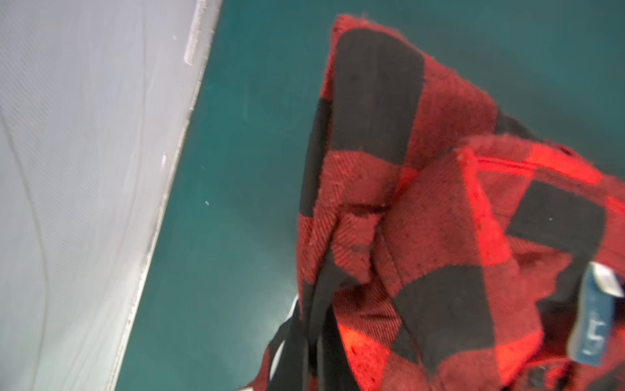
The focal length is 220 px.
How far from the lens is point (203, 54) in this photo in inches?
8.24

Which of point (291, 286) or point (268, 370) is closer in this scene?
point (268, 370)

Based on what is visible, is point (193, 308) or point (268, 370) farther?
point (193, 308)

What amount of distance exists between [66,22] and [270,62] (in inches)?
5.46

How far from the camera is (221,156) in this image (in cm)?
20.7

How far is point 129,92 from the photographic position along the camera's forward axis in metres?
0.20

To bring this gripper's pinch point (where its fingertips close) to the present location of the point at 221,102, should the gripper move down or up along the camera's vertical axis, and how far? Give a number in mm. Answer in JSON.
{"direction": "up", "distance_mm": 128}

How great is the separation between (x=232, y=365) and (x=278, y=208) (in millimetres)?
151

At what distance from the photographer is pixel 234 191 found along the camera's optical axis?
205 millimetres

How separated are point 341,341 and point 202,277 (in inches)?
7.44

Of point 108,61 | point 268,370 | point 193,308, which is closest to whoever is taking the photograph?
point 268,370

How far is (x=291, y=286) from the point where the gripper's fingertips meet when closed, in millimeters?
104

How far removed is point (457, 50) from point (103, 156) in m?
0.30

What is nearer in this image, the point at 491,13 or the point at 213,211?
the point at 491,13

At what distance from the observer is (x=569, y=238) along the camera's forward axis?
4.13 inches

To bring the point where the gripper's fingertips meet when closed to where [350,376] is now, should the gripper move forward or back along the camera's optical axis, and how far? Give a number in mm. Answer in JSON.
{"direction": "back", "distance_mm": 36}

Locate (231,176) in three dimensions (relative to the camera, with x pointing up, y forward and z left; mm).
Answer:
(13, 205, 74)

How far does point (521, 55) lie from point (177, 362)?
38.8 cm

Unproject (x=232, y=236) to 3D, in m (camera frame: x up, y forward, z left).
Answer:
(-0.041, 0.207, 0.074)

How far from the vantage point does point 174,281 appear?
0.736 feet

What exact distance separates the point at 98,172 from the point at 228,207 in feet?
0.39

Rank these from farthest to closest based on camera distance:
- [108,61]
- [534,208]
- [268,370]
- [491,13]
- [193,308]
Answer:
[193,308] → [108,61] → [491,13] → [268,370] → [534,208]

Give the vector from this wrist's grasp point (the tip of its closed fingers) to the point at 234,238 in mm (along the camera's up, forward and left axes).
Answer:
(8, 112, 71)

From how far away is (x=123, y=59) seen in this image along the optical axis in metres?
0.18

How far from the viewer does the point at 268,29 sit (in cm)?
19.3

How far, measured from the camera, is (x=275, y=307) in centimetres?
19.8

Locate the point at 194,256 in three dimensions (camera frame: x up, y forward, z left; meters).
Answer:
(-0.061, 0.218, 0.116)
